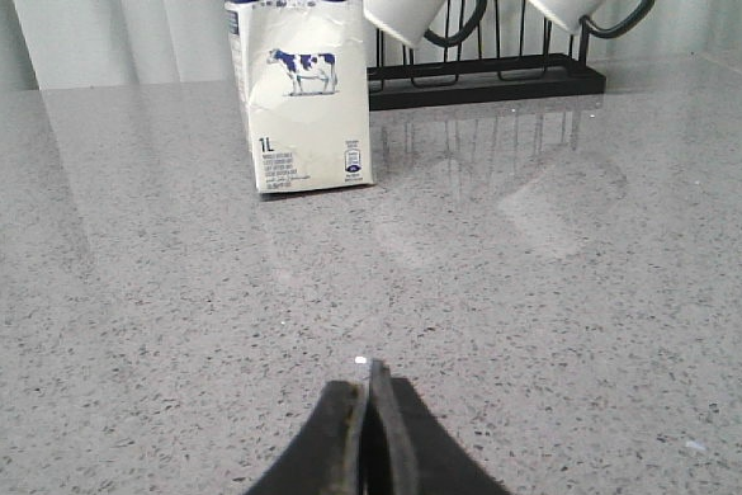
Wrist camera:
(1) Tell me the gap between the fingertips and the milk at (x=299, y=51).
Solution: My estimate: 291 millimeters.
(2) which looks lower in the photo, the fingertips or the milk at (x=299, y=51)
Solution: The fingertips are lower in the photo.
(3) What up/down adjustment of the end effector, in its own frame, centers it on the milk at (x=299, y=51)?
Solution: You'd move 68 millimeters up.
